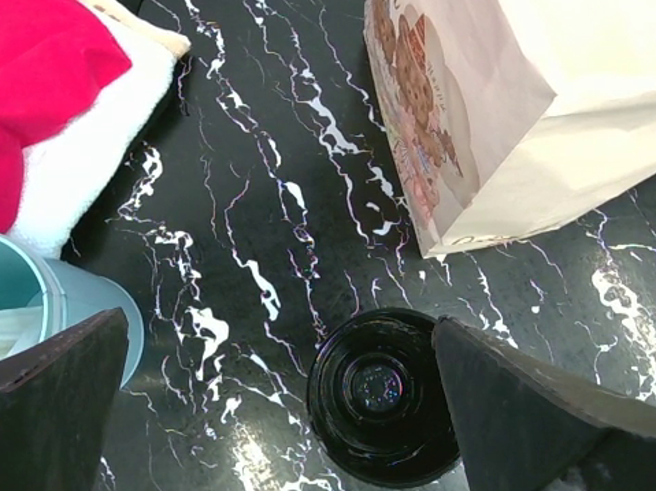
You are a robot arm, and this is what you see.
From the tips of the fingers, how far is it to the bag at 548,62? No need to be exact. Write numbers in words.
=> twelve centimetres
